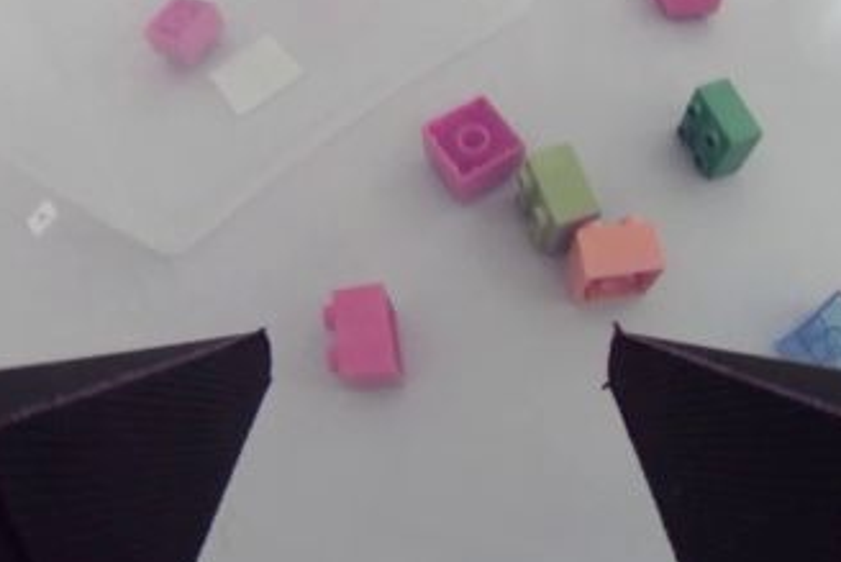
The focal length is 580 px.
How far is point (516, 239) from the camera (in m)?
0.239
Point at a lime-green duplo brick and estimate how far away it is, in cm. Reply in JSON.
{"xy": [555, 191], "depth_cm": 21.4}
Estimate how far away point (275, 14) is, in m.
0.183
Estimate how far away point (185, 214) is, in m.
0.233
